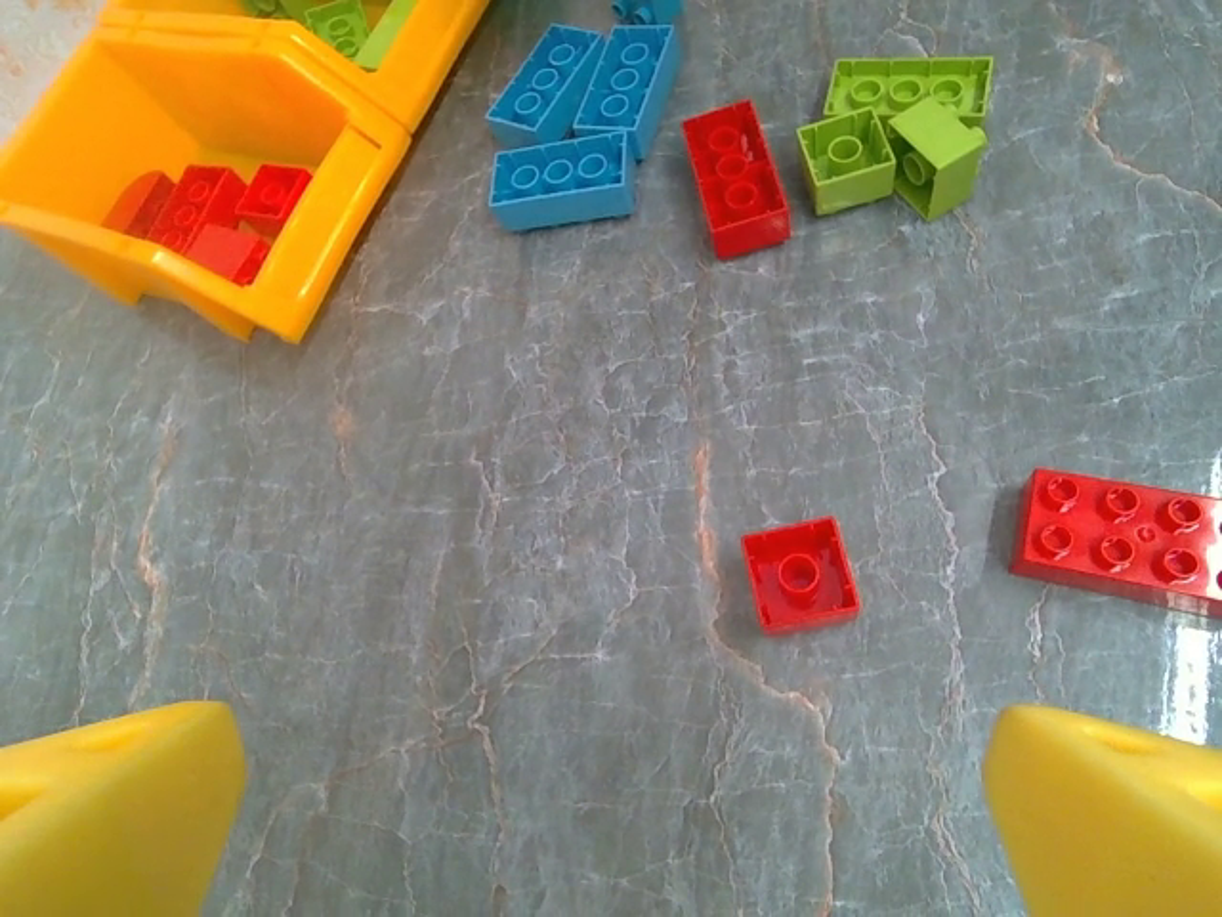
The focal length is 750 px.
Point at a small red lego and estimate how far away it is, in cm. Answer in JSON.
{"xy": [799, 572], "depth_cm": 25.1}
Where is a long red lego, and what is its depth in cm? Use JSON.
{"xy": [1121, 539], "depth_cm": 22.4}
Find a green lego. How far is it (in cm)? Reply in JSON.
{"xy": [846, 151], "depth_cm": 30.8}
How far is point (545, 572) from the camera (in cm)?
29.3
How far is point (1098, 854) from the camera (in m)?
0.074
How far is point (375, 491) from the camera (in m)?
0.328
